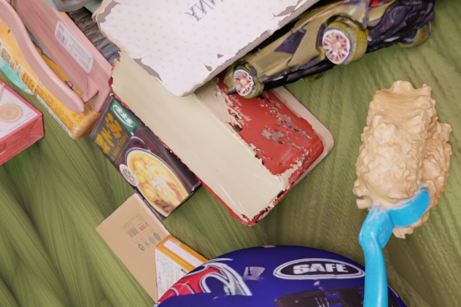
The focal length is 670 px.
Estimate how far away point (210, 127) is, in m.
0.475
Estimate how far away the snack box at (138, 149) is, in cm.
62.1
